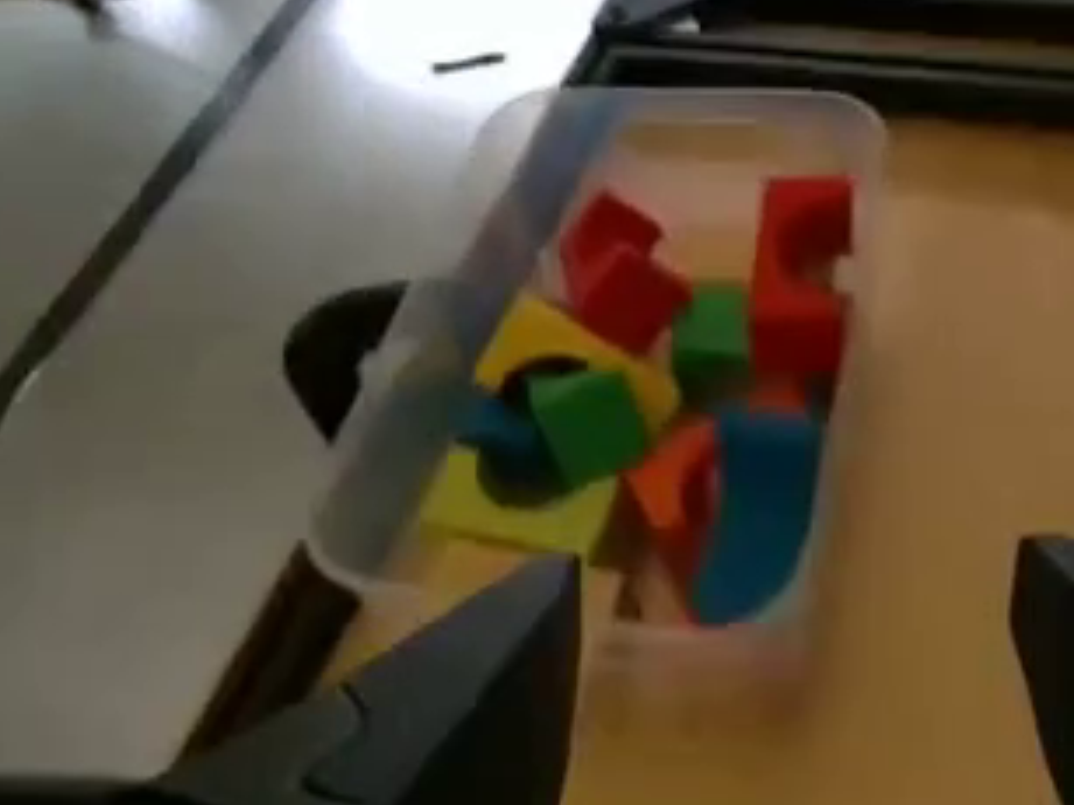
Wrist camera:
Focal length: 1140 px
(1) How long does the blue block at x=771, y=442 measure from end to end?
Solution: About 58mm.
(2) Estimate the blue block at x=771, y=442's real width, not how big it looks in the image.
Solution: About 27mm.
